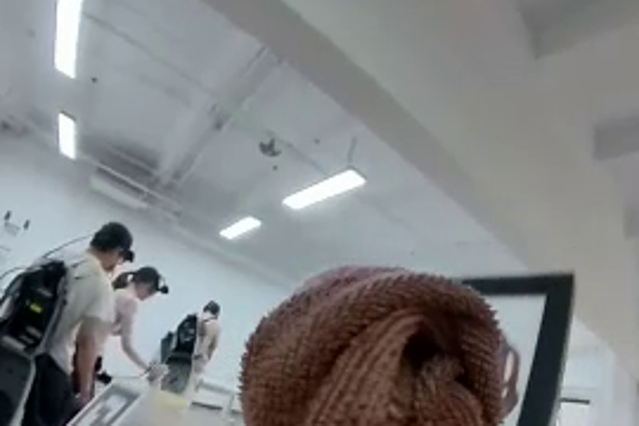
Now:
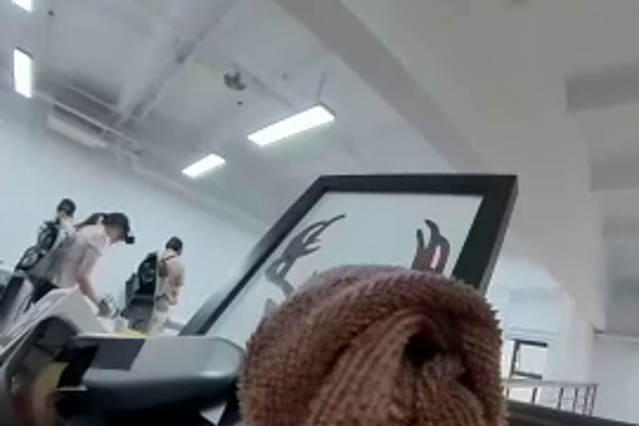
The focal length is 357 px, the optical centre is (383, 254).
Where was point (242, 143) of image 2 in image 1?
[277, 206]
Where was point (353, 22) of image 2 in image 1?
[380, 93]
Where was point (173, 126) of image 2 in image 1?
[211, 189]
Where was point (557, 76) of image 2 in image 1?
[583, 128]
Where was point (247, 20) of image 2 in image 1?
[279, 89]
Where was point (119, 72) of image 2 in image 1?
[159, 137]
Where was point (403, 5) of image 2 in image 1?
[428, 73]
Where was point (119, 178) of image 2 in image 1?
[159, 238]
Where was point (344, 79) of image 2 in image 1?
[371, 143]
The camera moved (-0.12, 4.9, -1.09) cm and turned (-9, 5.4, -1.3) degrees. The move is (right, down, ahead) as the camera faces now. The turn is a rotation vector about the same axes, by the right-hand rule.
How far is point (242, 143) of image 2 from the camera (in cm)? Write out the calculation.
In image 1: (277, 206)
Lens distortion: too large to triangulate
Depth by eye: about 563.8 cm
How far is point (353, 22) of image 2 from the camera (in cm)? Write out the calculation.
In image 1: (380, 93)
Lens distortion: too large to triangulate
Depth by eye: about 121.2 cm
